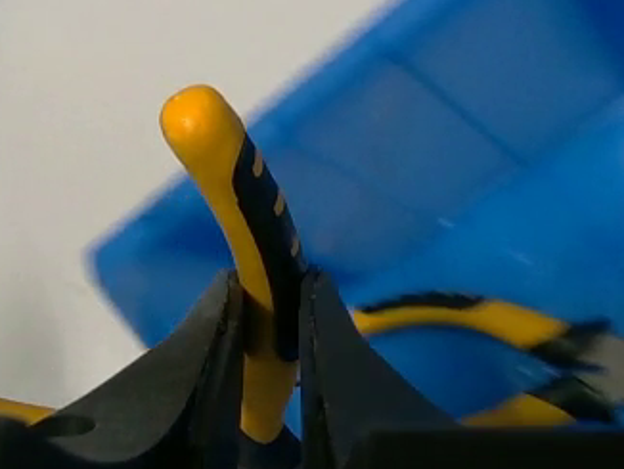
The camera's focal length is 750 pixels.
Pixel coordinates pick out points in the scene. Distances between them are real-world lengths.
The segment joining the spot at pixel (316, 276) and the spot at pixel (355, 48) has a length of 0.08 m.
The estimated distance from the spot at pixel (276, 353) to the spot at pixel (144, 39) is 0.33 m.
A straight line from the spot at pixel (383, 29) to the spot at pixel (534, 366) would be 0.13 m long.
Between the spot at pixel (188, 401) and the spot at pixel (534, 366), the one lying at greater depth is the spot at pixel (534, 366).
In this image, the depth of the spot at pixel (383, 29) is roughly 0.19 m.
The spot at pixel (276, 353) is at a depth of 0.14 m.
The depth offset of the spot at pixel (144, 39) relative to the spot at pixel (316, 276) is 0.28 m.
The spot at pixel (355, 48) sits 0.19 m from the camera.
